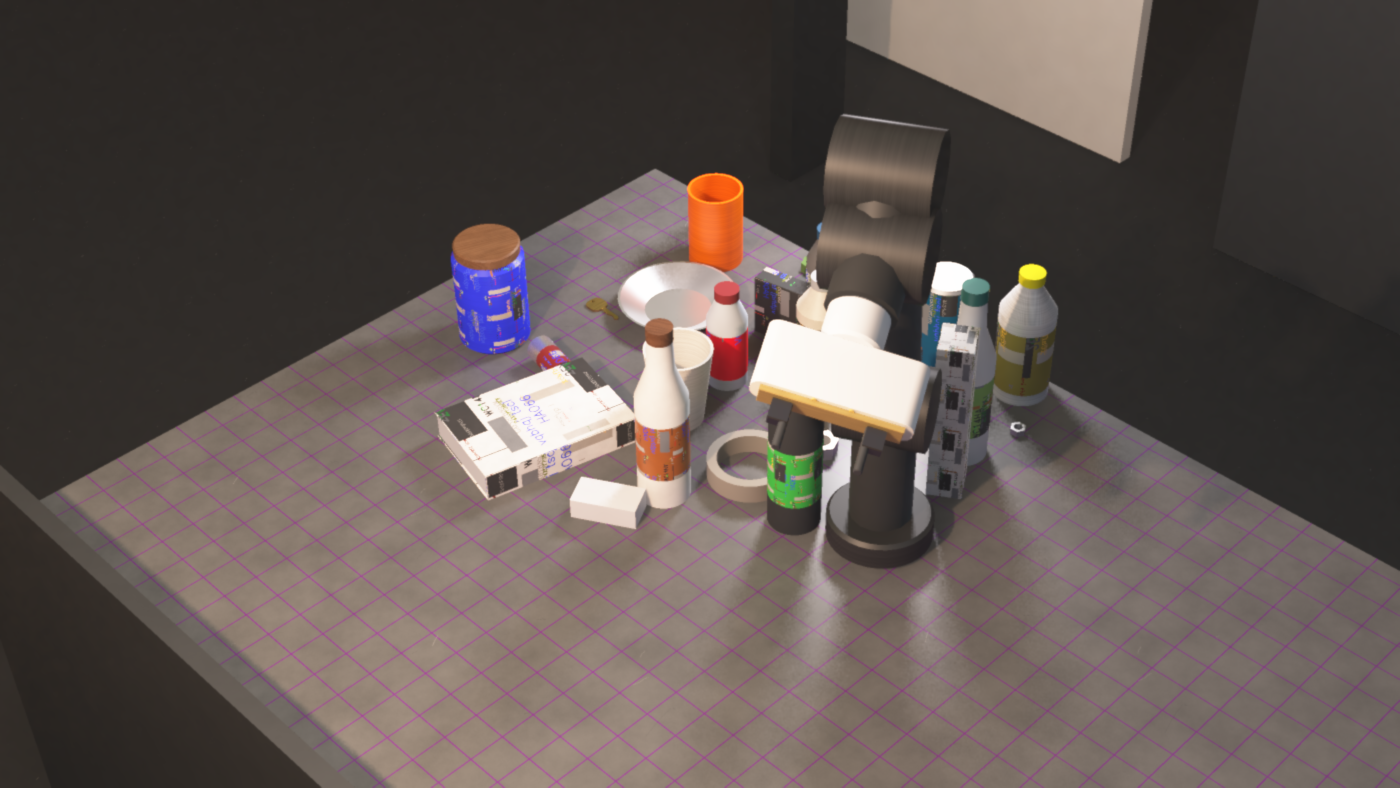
Check whether the distance from the camera to the plate @ 671,293 exceeds 5 meters. (yes/no)
No.
Tell me the distance from the viewpoint to the bottle @ 662,422.
2.09 meters.
Range to the battery @ 546,353?
2.34 meters.
